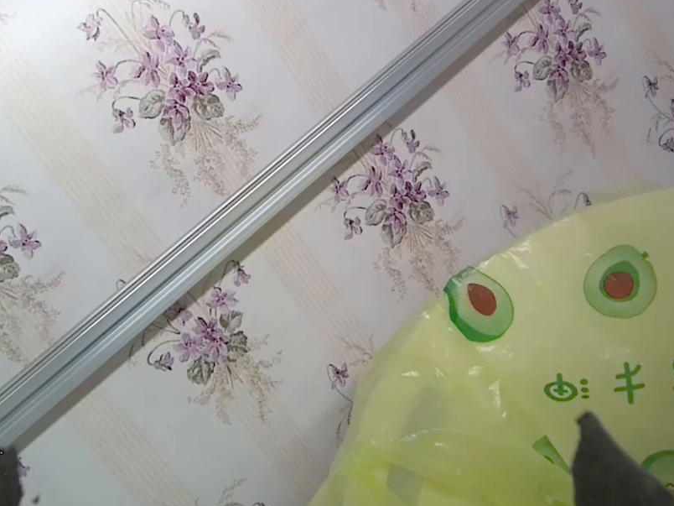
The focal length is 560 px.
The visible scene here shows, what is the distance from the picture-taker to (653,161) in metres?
0.656

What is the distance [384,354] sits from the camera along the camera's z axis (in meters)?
0.347

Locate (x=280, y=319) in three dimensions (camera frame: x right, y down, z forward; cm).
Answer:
(-5.5, 5.4, 54.1)

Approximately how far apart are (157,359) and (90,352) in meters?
0.058

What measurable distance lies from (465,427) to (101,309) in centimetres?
30.2

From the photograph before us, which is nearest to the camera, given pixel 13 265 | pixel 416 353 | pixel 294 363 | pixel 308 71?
pixel 416 353

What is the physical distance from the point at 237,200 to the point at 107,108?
133 millimetres

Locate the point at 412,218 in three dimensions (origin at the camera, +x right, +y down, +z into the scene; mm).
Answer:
(72, -35, 573)

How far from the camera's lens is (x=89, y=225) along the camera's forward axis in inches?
18.35

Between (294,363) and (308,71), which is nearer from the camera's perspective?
(308,71)

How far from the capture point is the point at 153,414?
501 millimetres

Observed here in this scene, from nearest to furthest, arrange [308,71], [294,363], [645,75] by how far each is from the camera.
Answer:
[308,71], [294,363], [645,75]

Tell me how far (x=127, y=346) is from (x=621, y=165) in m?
0.541

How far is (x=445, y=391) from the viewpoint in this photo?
1.086 ft

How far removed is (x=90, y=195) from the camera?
1.517ft

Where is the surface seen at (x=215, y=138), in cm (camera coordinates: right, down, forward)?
(-11.1, -9.7, 49.1)

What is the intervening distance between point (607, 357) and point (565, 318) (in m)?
0.030

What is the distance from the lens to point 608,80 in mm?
617

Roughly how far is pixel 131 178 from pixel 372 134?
22.8cm

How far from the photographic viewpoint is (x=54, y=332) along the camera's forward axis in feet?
1.544

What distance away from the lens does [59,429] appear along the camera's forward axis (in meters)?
0.471

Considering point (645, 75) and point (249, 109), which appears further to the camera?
point (645, 75)
